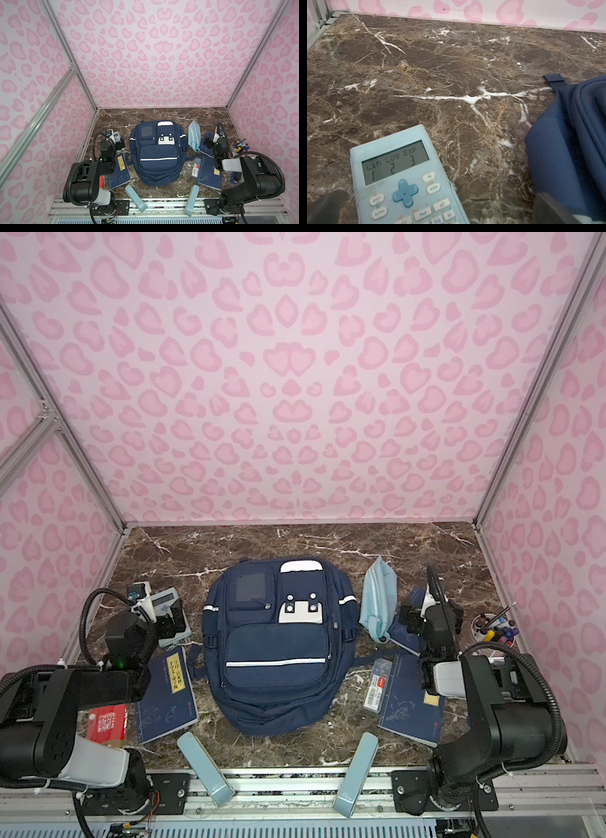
Prompt: Compute the distance along the gripper's forward axis from the finger tips to the blue calculator at 411,205. Use a full sentence.
Response: The fingertips would draw level with the blue calculator at 411,205 after a forward move of 4.9cm.

Prompt: For the next grasp on the blue calculator at 411,205, shift left or shift right? Use a full sentence.
Response: Compared with the jaws, the blue calculator at 411,205 is off to the left.

